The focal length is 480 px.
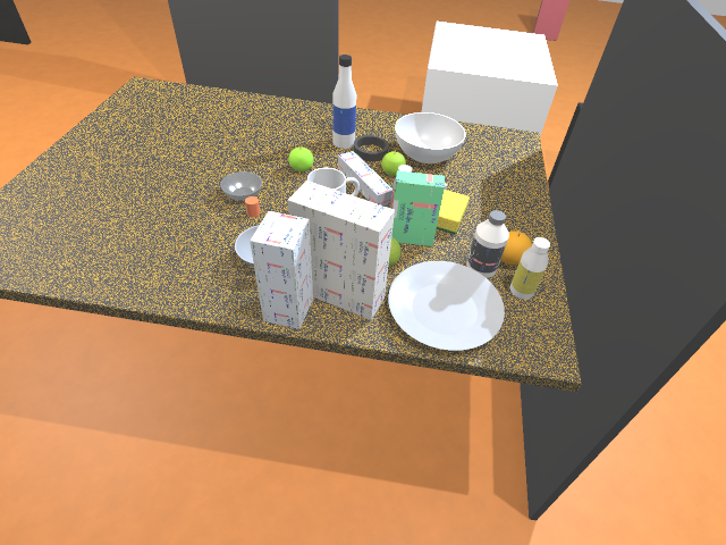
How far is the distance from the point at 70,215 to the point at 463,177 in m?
0.91

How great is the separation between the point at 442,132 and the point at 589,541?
3.791ft

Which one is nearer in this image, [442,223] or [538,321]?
[538,321]

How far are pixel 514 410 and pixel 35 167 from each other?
146.2 cm

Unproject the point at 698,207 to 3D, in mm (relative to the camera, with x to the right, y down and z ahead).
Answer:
(513, -100, 715)

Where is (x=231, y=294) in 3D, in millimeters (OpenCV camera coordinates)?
(-249, 42, 925)

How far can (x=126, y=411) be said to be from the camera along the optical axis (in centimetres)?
144.0

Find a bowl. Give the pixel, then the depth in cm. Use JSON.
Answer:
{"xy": [430, 136], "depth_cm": 132.8}

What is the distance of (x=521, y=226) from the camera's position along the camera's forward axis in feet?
3.63

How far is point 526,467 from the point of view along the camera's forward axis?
1.35 meters

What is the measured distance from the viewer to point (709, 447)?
1424 millimetres

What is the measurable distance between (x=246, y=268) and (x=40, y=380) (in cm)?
97.4

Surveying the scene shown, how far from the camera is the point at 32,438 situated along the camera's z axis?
1374 mm

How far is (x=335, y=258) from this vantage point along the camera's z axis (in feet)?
2.70

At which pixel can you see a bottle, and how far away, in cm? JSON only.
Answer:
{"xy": [344, 106], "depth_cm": 121.1}

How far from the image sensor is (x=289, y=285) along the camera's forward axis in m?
0.79

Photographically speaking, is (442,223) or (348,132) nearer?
(442,223)

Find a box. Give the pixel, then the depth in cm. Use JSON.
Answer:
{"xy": [416, 207], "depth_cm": 97.2}

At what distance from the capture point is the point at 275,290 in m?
0.81

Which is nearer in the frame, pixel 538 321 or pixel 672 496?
pixel 538 321
